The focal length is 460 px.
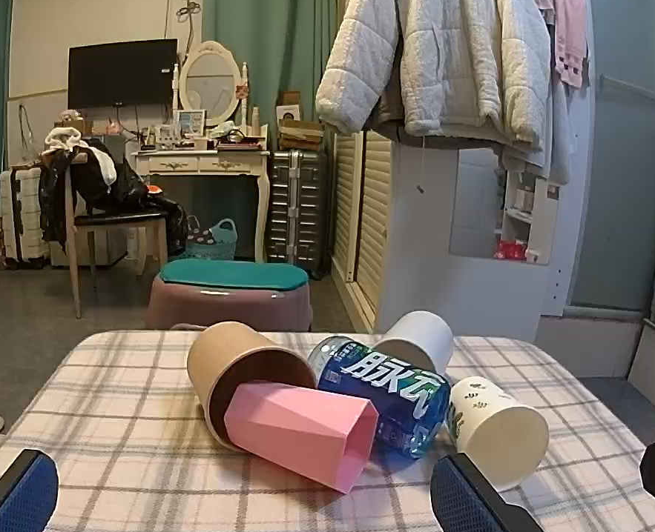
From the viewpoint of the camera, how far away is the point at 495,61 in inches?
43.28

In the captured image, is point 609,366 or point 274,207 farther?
point 274,207

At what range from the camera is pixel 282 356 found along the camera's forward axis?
33.3cm

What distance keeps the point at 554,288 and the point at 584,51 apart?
0.858 meters

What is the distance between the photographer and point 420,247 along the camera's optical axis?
4.649 ft

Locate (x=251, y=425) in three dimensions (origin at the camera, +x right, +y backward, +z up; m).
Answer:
(-0.051, -0.297, -0.110)

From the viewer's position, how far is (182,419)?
35.7 centimetres

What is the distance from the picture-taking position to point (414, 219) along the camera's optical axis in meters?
1.392

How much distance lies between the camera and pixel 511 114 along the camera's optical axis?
1089mm

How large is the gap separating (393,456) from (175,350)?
271mm

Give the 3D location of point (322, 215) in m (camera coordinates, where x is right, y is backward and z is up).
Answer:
(-0.025, -2.561, 0.280)

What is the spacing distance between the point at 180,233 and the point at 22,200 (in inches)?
51.25

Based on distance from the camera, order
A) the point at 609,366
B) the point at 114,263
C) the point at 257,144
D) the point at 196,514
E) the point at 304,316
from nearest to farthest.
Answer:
the point at 196,514 → the point at 304,316 → the point at 609,366 → the point at 257,144 → the point at 114,263

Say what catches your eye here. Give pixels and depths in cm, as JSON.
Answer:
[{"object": "plain white cup", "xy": [420, 341], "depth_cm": 39.4}, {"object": "brown paper cup", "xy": [238, 367], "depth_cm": 33.0}, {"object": "teal cushion", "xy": [233, 276], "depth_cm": 92.7}, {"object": "white printed cup", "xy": [498, 430], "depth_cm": 29.2}, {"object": "pink faceted cup", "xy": [301, 438], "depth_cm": 27.9}, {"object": "blue bottle", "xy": [383, 397], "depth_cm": 32.3}]

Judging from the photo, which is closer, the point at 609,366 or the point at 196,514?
the point at 196,514

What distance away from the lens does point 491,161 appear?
1.593 m

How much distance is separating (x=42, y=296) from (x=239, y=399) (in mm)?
2194

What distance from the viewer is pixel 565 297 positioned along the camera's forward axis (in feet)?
5.153
